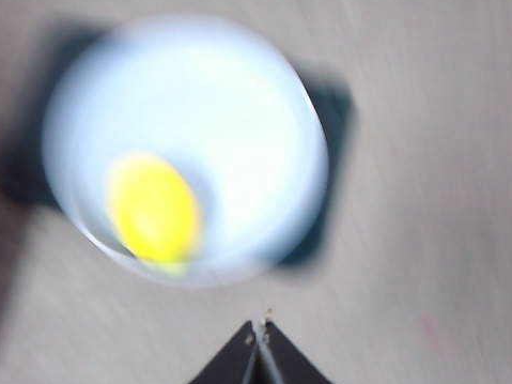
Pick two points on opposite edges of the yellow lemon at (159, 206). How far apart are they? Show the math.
Physical size ≈ 6.0 cm
Edge pixels: (115, 229), (191, 191)
Size in the image = √((191 − 115)² + (229 − 191)²) = 85 px
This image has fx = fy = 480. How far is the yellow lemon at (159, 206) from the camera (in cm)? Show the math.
Distance = focal length × physical size ÷ size in the image = 480 × 6.0 ÷ 85 = 33.9 cm
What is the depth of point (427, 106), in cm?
40.4
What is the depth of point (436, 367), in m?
0.341
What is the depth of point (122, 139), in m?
0.382
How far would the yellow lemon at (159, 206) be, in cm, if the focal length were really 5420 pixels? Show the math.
Distance = focal length × physical size ÷ size in the image = 5420 × 6.0 ÷ 85 = 382.6 cm
